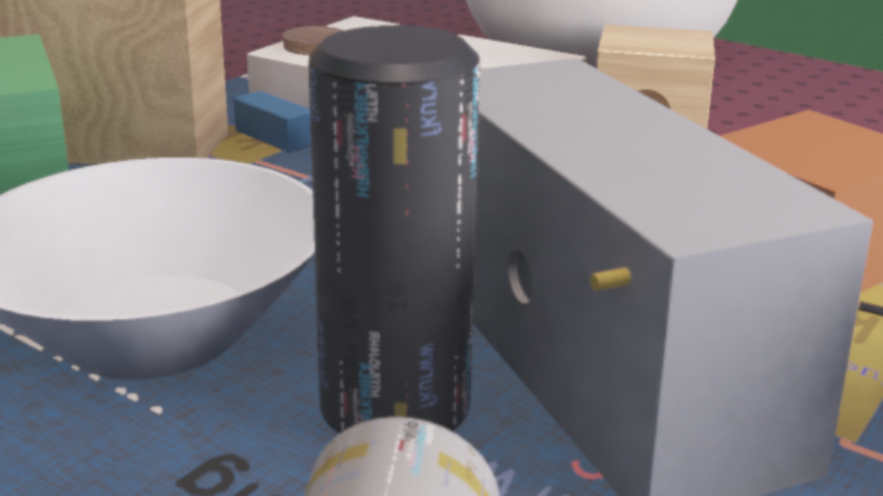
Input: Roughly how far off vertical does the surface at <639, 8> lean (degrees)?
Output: 9
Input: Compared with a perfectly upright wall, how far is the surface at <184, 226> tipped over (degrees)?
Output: 39
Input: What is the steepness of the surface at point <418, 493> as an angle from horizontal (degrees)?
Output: 17
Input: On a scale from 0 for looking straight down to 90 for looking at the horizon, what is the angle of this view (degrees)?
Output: 64
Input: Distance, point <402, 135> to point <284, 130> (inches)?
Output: 12
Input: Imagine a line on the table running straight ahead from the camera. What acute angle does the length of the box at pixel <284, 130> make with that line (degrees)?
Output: 46
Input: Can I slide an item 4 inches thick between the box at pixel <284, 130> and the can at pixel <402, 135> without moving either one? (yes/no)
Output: Yes.
